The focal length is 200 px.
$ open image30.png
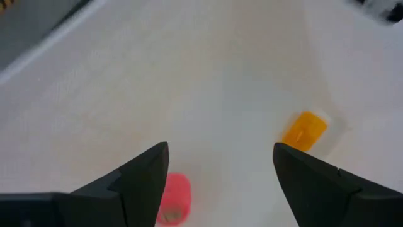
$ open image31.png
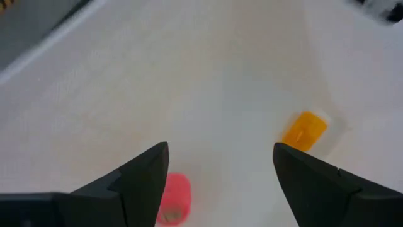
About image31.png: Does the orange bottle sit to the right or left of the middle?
right
